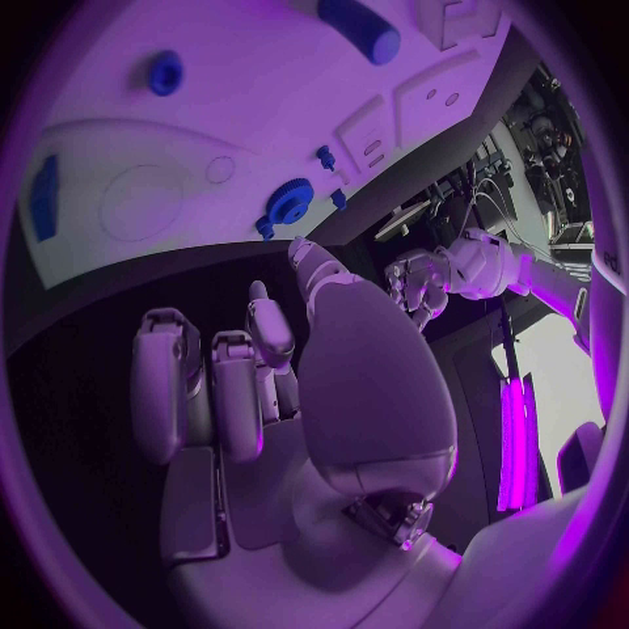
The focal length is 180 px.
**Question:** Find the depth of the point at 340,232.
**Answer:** Roughly 20.4 in from the viewpoint.

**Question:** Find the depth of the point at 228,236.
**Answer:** Roughly 7.7 in from the viewpoint.

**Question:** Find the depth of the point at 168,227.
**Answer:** Roughly 4.6 in from the viewpoint.

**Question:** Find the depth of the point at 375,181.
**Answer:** Roughly 11.3 in from the viewpoint.

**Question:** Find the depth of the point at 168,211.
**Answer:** Roughly 4.1 in from the viewpoint.

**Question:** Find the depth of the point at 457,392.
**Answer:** Roughly 56.7 in from the viewpoint.

